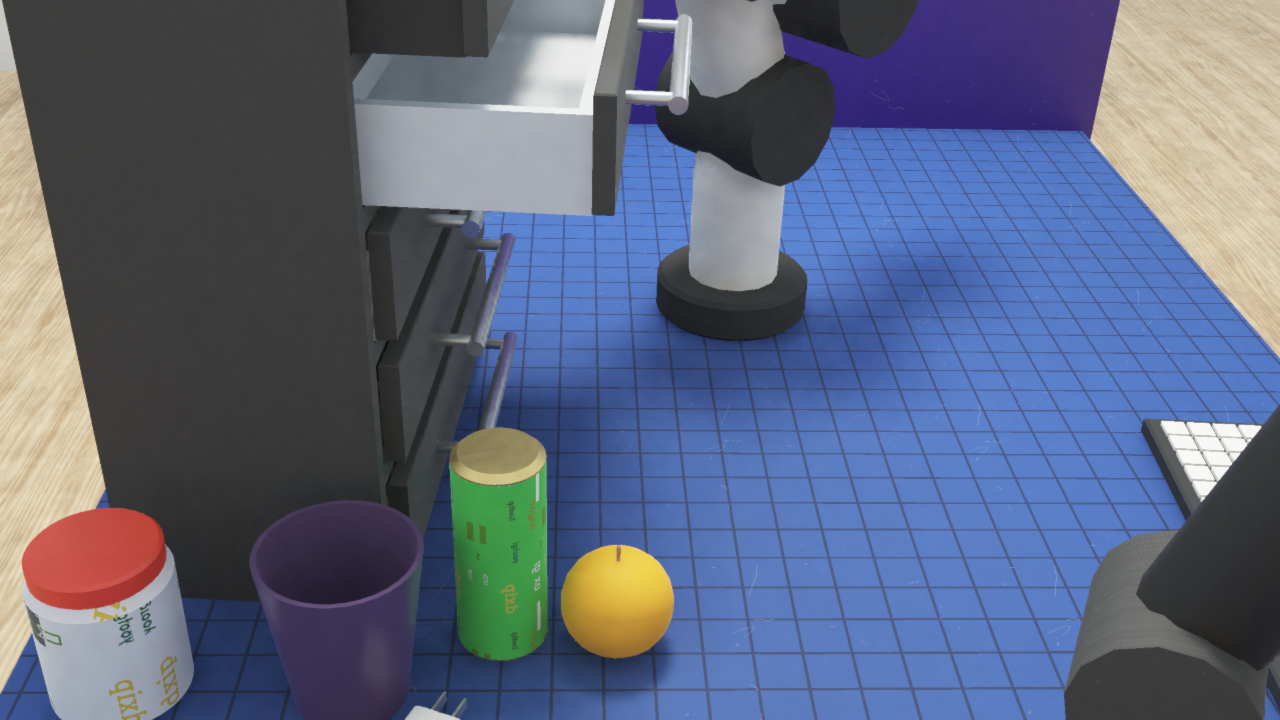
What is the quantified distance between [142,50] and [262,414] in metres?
0.210

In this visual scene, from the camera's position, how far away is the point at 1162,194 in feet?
10.196

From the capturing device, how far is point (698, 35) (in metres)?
1.004

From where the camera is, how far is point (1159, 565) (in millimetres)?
527

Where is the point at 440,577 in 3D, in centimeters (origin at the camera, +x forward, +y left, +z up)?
(85.1, 12.6, -13.7)

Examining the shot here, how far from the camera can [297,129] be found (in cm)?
66.7

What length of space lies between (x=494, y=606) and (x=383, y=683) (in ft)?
0.247

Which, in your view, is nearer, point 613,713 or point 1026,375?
point 613,713

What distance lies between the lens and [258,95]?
25.95 inches

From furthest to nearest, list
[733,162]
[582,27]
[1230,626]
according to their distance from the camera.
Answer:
[733,162]
[582,27]
[1230,626]

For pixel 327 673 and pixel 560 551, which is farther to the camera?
pixel 560 551

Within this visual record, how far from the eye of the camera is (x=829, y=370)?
108.4 centimetres

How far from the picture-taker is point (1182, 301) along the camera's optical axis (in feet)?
3.957

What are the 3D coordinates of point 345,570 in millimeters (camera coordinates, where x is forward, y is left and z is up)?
(765, 167, -119)

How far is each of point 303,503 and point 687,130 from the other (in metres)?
0.454

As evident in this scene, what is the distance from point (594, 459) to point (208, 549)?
280 millimetres

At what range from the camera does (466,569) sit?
756 mm
